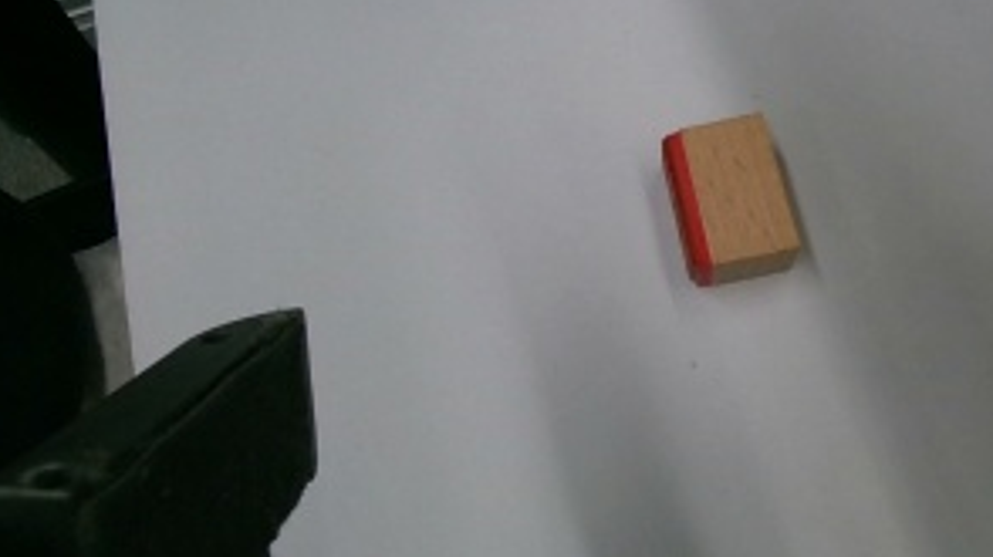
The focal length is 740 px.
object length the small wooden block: 4 centimeters
